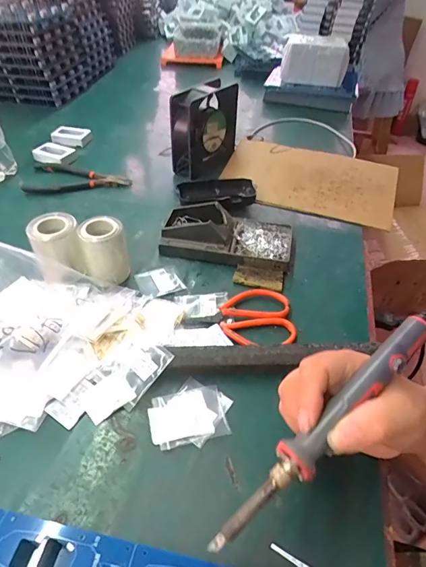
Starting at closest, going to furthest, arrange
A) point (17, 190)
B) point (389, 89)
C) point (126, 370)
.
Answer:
1. point (126, 370)
2. point (17, 190)
3. point (389, 89)

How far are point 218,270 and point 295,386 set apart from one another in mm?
225

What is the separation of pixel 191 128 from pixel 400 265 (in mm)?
852

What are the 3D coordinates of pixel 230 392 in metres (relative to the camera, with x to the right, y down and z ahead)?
(0.015, 0.098, 0.349)

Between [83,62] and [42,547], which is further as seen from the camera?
[83,62]

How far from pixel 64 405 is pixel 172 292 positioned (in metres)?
0.162

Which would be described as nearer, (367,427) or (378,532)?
(367,427)

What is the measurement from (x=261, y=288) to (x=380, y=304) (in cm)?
114.1

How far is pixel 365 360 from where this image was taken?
0.281m

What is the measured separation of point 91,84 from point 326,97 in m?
0.550

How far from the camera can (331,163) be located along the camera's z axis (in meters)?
0.611

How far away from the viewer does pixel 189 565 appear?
0.798ft

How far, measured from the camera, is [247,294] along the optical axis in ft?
1.404

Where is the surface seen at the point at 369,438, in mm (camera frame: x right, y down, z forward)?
(95, 94, 236)

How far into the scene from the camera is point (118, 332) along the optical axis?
38.4 cm

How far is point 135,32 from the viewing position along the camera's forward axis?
1.224 meters

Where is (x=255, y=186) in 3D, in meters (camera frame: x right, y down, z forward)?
(0.060, -0.139, 0.555)

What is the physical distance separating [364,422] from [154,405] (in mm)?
172

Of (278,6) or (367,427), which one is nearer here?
(367,427)

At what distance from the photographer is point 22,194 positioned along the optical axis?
1.901ft

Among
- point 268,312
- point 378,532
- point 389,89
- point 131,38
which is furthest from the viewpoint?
point 389,89

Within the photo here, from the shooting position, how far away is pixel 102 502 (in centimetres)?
28.3

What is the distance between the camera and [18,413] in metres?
0.322
